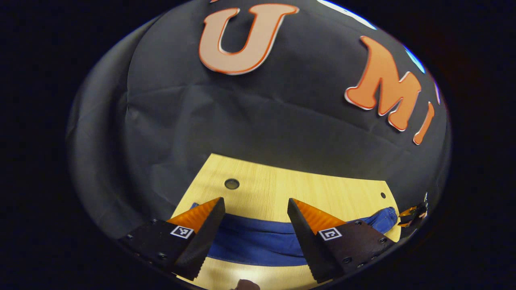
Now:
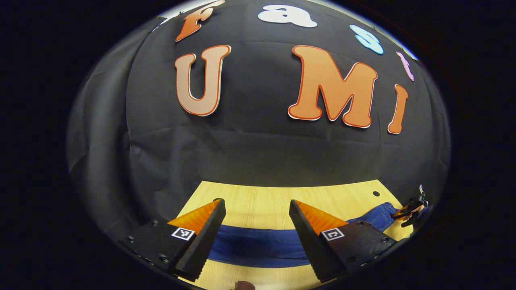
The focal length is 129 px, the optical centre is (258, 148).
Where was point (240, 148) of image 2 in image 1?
[274, 122]
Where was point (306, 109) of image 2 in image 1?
[363, 96]
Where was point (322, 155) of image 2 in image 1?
[356, 147]
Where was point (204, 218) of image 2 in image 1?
on the gripper
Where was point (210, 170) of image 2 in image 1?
[225, 141]
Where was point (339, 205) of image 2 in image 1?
[354, 201]
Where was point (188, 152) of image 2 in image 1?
[201, 119]
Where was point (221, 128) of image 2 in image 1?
[256, 93]
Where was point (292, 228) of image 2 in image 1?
hidden
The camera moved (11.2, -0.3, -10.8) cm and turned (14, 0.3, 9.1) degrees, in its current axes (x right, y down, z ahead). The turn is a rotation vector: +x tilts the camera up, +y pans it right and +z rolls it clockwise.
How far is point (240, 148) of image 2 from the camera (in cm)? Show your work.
In image 1: (274, 122)
Lens distortion: small
Without the rotation = (274, 122) rotated by (-14, -0.3, -9.1) degrees = (271, 152)
Disparity in x = 271 - 240 = 31 px
Pixels from centre = 271 - 258 = 13 px
Depth = (focal length * move right - pixels from centre * move ahead) / disparity = (129 * 11.2 - 13 * (-10.8)) / 31 = (1444.8 - (-140.4)) / 31 = 1585.2 / 31 = 51.1 cm
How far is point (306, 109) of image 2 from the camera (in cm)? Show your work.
In image 1: (363, 96)
Lens distortion: too large to triangulate
Estimated depth: about 39.9 cm
